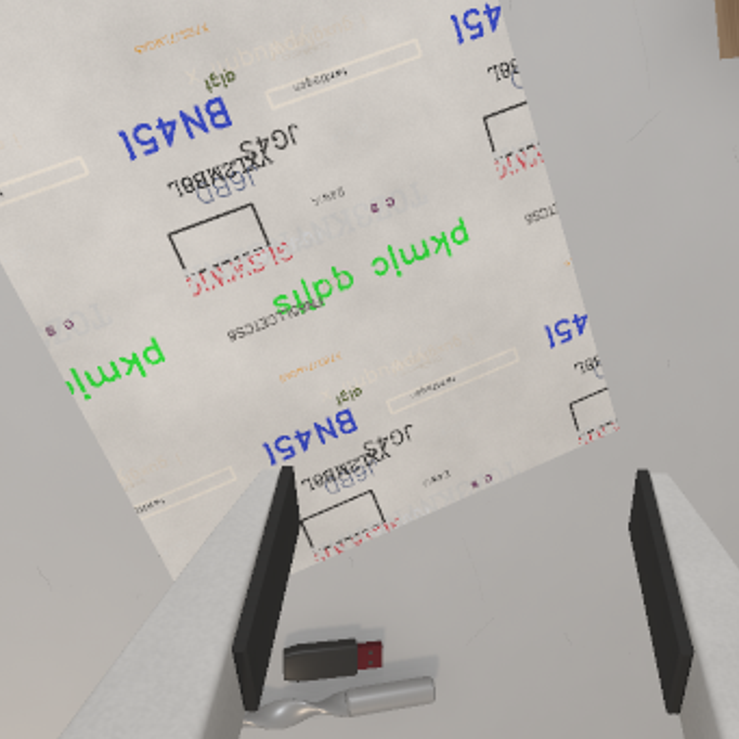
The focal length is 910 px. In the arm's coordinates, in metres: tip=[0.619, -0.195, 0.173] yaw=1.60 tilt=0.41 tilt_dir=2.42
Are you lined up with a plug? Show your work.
Plug: pixel (330, 659)
Where the gripper would land: (311, 282)
Error right in the image ≈ 0.001 m
Error up in the image ≈ -0.171 m
Image right, in the arm's axes = (cos(yaw), sin(yaw)) = (cos(1.60), sin(1.60)) = (-0.029, 1.000)
Image up, in the arm's axes = (-sin(yaw), cos(yaw)) = (-1.000, -0.029)
Move = error right × image right + error up × image up = 0.001 × (-0.029, 1.000) + (-0.171) × (-1.000, -0.029) = (0.171, 0.006) m
Goal = tip + move = (0.619, -0.195) + (0.171, 0.006) = (0.790, -0.189) m
Length of the move = √(0.171² + 0.006²) = 0.171 m
Lined up (within 0.02 m)? 0.171 ≥ 0.02, so no
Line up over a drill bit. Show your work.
Drill bit: pixel (345, 703)
Where the gripper would land: (311, 282)
Error right in the image ≈ 0.007 m
Error up in the image ≈ -0.195 m
Image right, in the arm's axes = (cos(yaw), sin(yaw)) = (cos(1.60), sin(1.60)) = (-0.029, 1.000)
Image up, in the arm's axes = (-sin(yaw), cos(yaw)) = (-1.000, -0.029)
Move = error right × image right + error up × image up = 0.007 × (-0.029, 1.000) + (-0.195) × (-1.000, -0.029) = (0.195, 0.013) m
Goal = tip + move = (0.619, -0.195) + (0.195, 0.013) = (0.814, -0.182) m
Length of the move = √(0.195² + 0.013²) = 0.195 m
Already lined up (within 0.02 m)? 0.195 ≥ 0.02, so no
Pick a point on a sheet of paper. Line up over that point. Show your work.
Sheet of paper: pixel (248, 187)
Where the gripper would land: (311, 282)
Error right in the image ≈ -0.023 m
Error up in the image ≈ 0.038 m
Image right, in the arm's axes = (cos(yaw), sin(yaw)) = (cos(1.60), sin(1.60)) = (-0.029, 1.000)
Image up, in the arm's axes = (-sin(yaw), cos(yaw)) = (-1.000, -0.029)
Move = error right × image right + error up × image up = -0.023 × (-0.029, 1.000) + 0.038 × (-1.000, -0.029) = (-0.037, -0.024) m
Goal = tip + move = (0.619, -0.195) + (-0.037, -0.024) = (0.582, -0.219) m
Length of the move = √((-0.037)² + (-0.024)²) = 0.044 m
Already lined up (within 0.02 m)? 0.044 ≥ 0.02, so no
